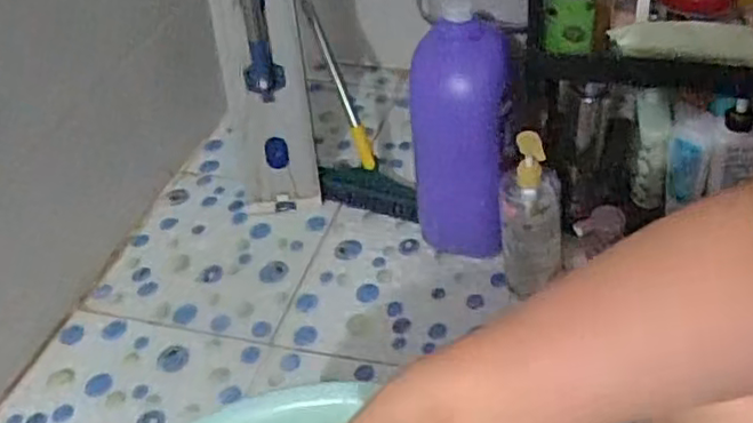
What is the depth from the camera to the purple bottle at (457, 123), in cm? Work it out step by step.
Opposite edges: (465, 18), (463, 256)
True span across the view ≈ 31.9 cm
Span in the image = √((465 - 463)² + (256 - 18)²) = 238 px
Focal length ≈ 730 px
Distance = focal length · true span / span in the image = 730 · 31.9 / 238 = 97.8 cm
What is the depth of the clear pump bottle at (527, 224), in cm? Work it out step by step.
Opposite edges: (528, 129), (533, 293)
True span across the view ≈ 21.1 cm
Span in the image = √((533 - 528)² + (293 - 129)²) = 164 px
Distance = focal length · true span / span in the image = 730 · 21.1 / 164 = 93.9 cm
